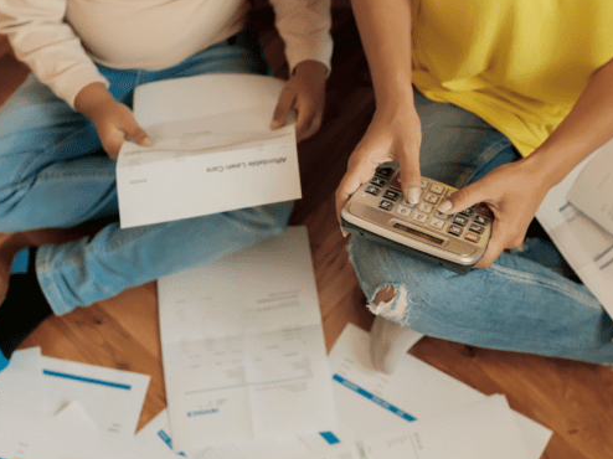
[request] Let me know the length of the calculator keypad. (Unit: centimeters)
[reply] 12.7
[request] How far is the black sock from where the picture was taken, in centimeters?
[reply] 97.2
